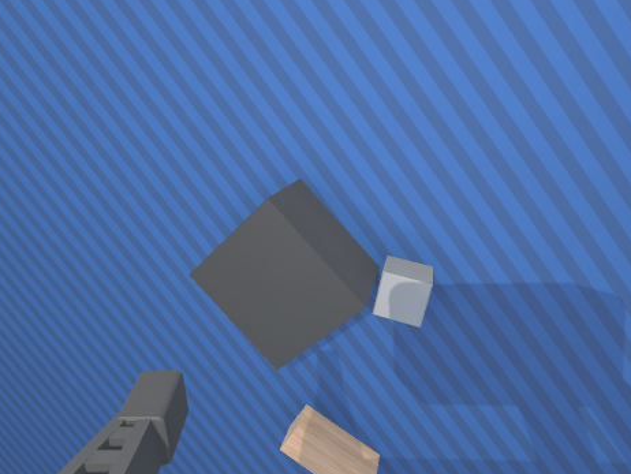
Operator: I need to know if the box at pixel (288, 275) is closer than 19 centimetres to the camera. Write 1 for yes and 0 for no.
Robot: 0
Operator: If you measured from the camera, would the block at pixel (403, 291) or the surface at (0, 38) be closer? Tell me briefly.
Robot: The block at pixel (403, 291) is nearer the lens.
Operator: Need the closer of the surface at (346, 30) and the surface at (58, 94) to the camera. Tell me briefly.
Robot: The surface at (346, 30) is in front.
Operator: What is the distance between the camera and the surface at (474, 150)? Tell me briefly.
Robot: Roughly 33.9 centimetres.
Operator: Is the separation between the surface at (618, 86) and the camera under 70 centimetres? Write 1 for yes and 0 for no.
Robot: 1
